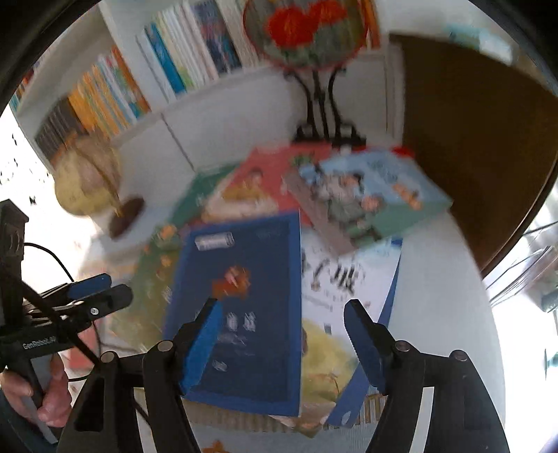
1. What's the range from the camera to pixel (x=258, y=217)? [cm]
26.9 cm
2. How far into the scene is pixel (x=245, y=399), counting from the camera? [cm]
15.8 cm
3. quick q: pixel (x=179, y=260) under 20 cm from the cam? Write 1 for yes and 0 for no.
0
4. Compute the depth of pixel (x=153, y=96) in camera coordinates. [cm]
32.5 cm
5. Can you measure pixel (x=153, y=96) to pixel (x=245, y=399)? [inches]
21.9 in
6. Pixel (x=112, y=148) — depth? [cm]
32.0 cm
